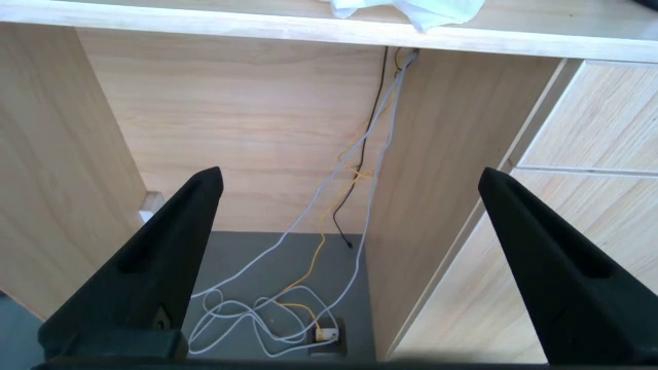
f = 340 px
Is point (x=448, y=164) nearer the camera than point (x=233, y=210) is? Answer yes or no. Yes.
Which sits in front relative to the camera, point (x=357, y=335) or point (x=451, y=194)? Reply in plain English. Point (x=451, y=194) sits closer.
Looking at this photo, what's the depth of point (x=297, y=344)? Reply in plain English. 104.8 centimeters or so.
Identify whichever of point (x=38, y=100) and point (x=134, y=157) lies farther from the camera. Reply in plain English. Point (x=134, y=157), by depth.
